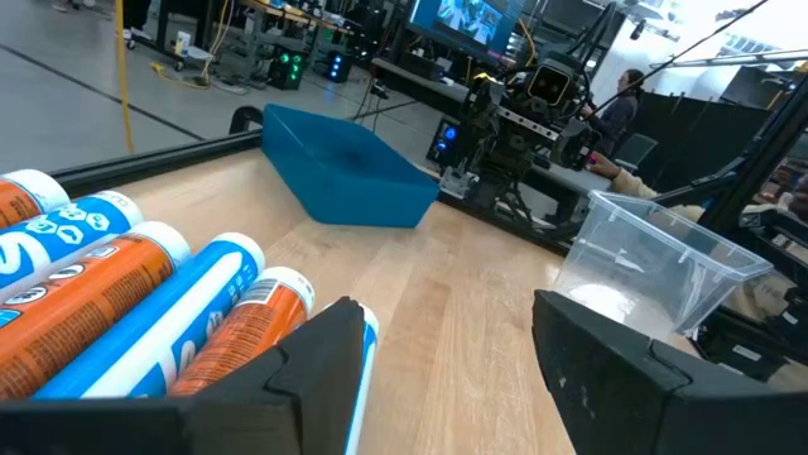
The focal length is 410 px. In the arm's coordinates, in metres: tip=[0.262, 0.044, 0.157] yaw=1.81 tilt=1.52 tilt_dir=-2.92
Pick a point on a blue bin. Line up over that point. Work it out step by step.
Blue bin: pixel (357, 185)
Where the gripper would land: below the image
Offset right in the image ≈ -0.039 m
Offset up in the image ≈ 0.365 m
Image right, in the arm's axes = (cos(yaw), sin(yaw)) = (cos(1.81), sin(1.81)) = (-0.237, 0.972)
Image up, in the arm's axes = (-sin(yaw), cos(yaw)) = (-0.972, -0.237)
Move = offset right × image right + offset up × image up = -0.039 × (-0.237, 0.972) + 0.365 × (-0.972, -0.237) = (-0.346, -0.124) m
Goal = tip + move = (0.262, 0.044) + (-0.346, -0.124) = (-0.084, -0.080) m
Distance to move = √((-0.346)² + (-0.124)²) = 0.368 m
Already lined up (within 0.02 m)? 0.368 ≥ 0.02, so no
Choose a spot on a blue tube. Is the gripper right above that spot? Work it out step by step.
Blue tube: pixel (130, 365)
Where the gripper would land: below the image
Offset right in the image ≈ -0.108 m
Offset up in the image ≈ 0.061 m
Image right, in the arm's axes = (cos(yaw), sin(yaw)) = (cos(1.81), sin(1.81)) = (-0.237, 0.972)
Image up, in the arm's axes = (-sin(yaw), cos(yaw)) = (-0.972, -0.237)
Move = offset right × image right + offset up × image up = -0.108 × (-0.237, 0.972) + 0.061 × (-0.972, -0.237) = (-0.034, -0.119) m
Goal = tip + move = (0.262, 0.044) + (-0.034, -0.119) = (0.228, -0.075) m
Distance to move = √((-0.034)² + (-0.119)²) = 0.124 m
Lined up (within 0.02 m)? 0.124 ≥ 0.02, so no
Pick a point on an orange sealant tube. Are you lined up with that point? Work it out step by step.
Orange sealant tube: pixel (63, 314)
Where the gripper would land: below the image
Offset right in the image ≈ -0.151 m
Offset up in the image ≈ 0.077 m
Image right, in the arm's axes = (cos(yaw), sin(yaw)) = (cos(1.81), sin(1.81)) = (-0.237, 0.972)
Image up, in the arm's axes = (-sin(yaw), cos(yaw)) = (-0.972, -0.237)
Move = offset right × image right + offset up × image up = -0.151 × (-0.237, 0.972) + 0.077 × (-0.972, -0.237) = (-0.039, -0.165) m
Goal = tip + move = (0.262, 0.044) + (-0.039, -0.165) = (0.223, -0.121) m
Distance to move = √((-0.039)² + (-0.165)²) = 0.170 m
Lined up (within 0.02 m)? 0.170 ≥ 0.02, so no
